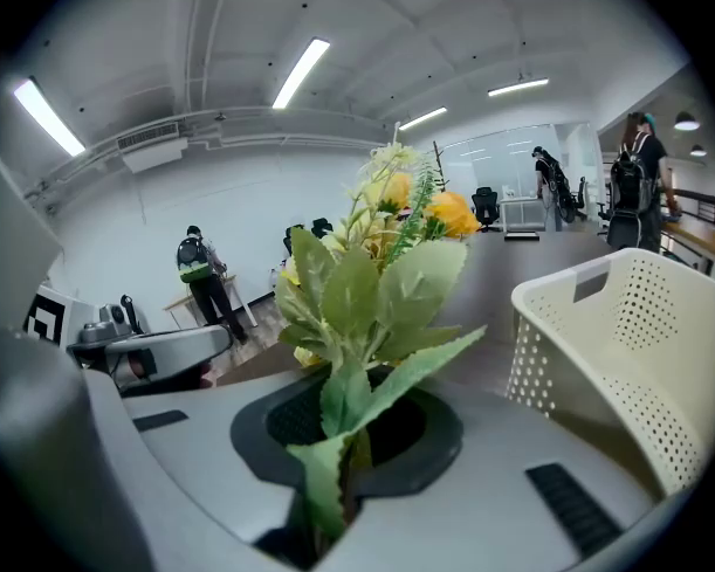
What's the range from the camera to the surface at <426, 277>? 2.9 inches
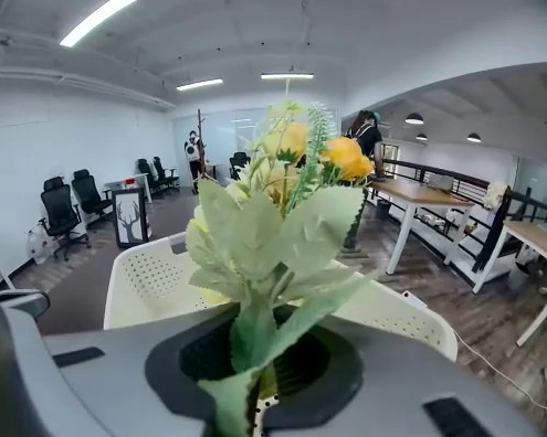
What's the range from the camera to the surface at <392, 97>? 91.0 inches
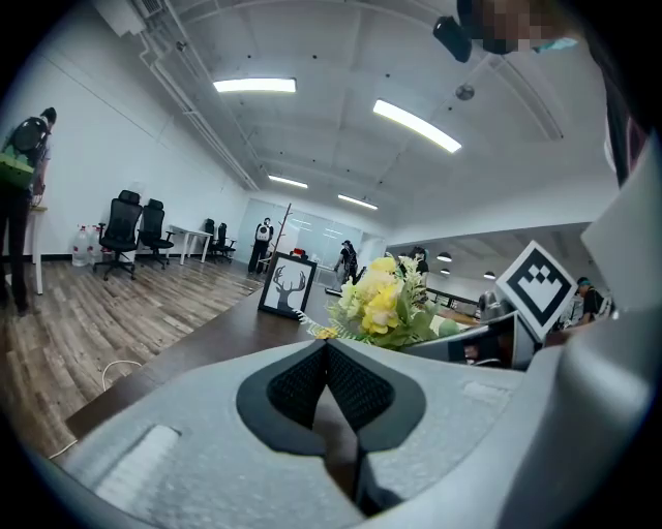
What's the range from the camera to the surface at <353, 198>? 167.4 inches
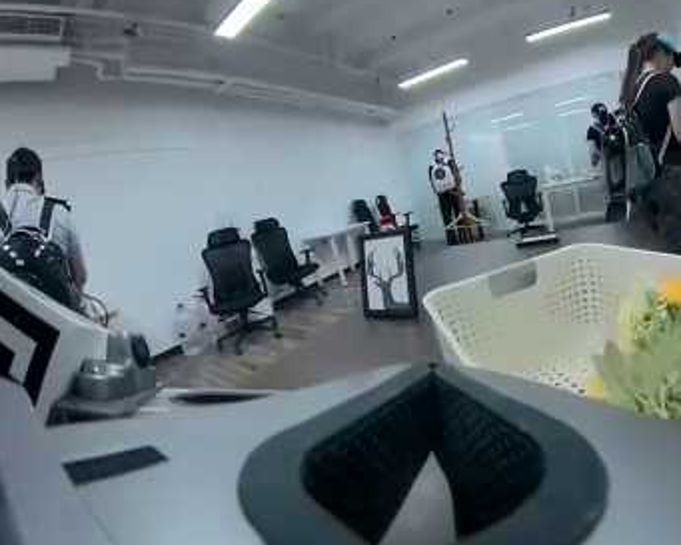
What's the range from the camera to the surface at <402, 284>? 27.3 inches
